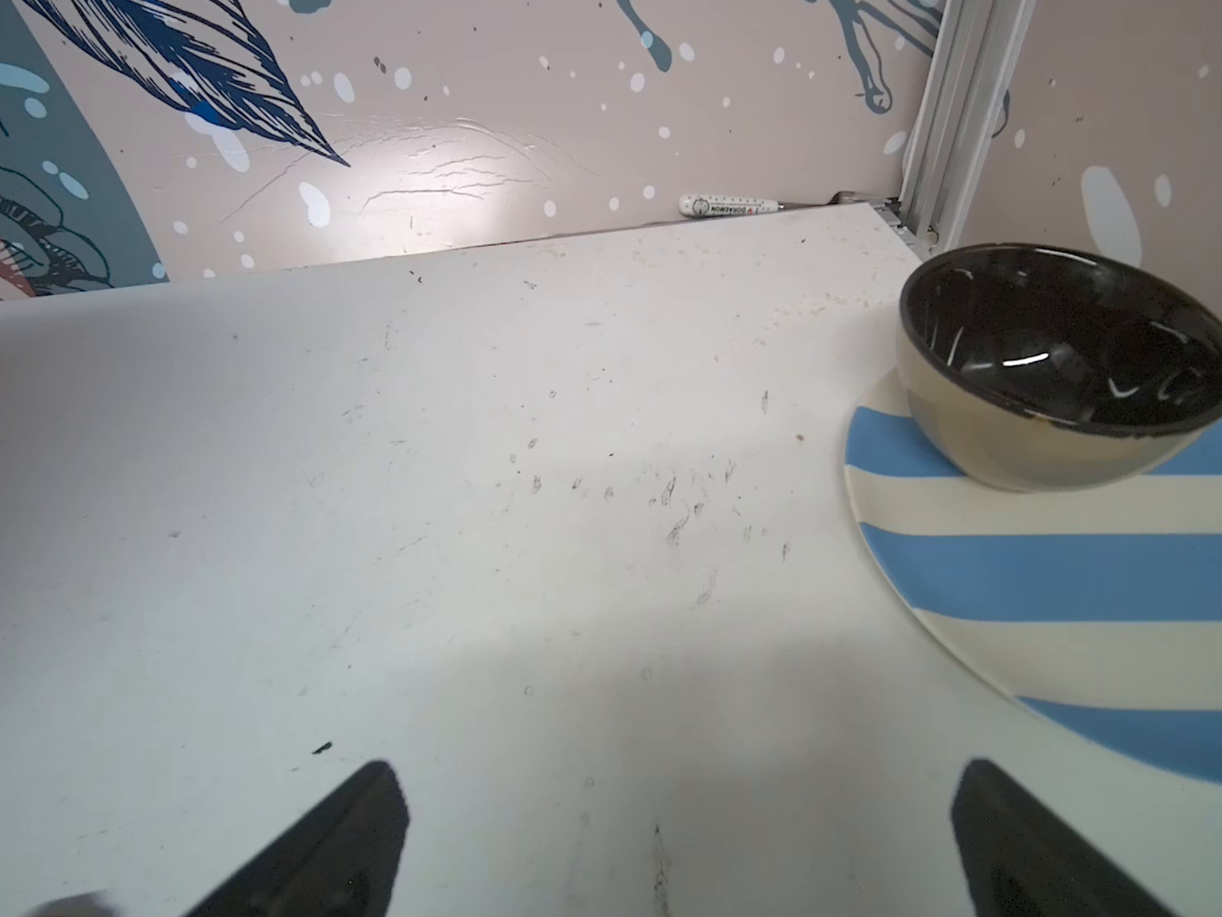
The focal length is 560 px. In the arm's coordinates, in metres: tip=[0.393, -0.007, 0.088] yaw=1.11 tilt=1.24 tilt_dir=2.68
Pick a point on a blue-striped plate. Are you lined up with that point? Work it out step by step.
Blue-striped plate: pixel (1166, 583)
Spot straight below the gripper: (675, 889)
Gap right in the image ≈ 0.179 m
Gap up in the image ≈ 0.085 m
Image right, in the arm's axes = (cos(yaw), sin(yaw)) = (cos(1.11), sin(1.11)) = (0.445, 0.896)
Image up, in the arm's axes = (-sin(yaw), cos(yaw)) = (-0.896, 0.445)
Move = gap right * image right + gap up * image up = 0.179 * (0.445, 0.896) + 0.085 * (-0.896, 0.445) = (0.003, 0.198) m
Goal = tip + move = (0.393, -0.007) + (0.003, 0.198) = (0.396, 0.191) m
Length of the move = sqrt(0.003^2 + 0.198^2) = 0.198 m
Lined up (within 0.02 m)? 0.198 >= 0.02, so no
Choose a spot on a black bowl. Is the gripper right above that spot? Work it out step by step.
Black bowl: pixel (1071, 352)
Spot straight below the gripper: (675, 889)
Gap right in the image ≈ 0.163 m
Gap up in the image ≈ 0.166 m
Image right, in the arm's axes = (cos(yaw), sin(yaw)) = (cos(1.11), sin(1.11)) = (0.445, 0.896)
Image up, in the arm's axes = (-sin(yaw), cos(yaw)) = (-0.896, 0.445)
Move = gap right * image right + gap up * image up = 0.163 * (0.445, 0.896) + 0.166 * (-0.896, 0.445) = (-0.076, 0.220) m
Goal = tip + move = (0.393, -0.007) + (-0.076, 0.220) = (0.317, 0.213) m
Length of the move = sqrt((-0.076)^2 + 0.220^2) = 0.233 m
Lined up (within 0.02 m)? 0.233 >= 0.02, so no
